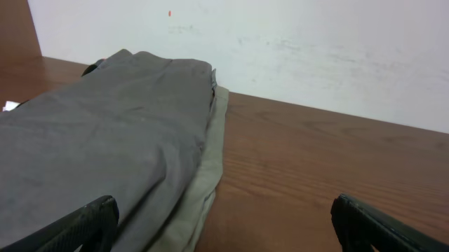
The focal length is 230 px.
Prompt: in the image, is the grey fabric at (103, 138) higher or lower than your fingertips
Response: Higher

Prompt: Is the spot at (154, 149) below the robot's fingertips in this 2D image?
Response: No

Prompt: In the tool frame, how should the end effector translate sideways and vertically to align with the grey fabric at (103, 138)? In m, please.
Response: Left by 0.135 metres, then down by 0.050 metres

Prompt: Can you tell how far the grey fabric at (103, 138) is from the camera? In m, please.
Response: Approx. 0.249 metres

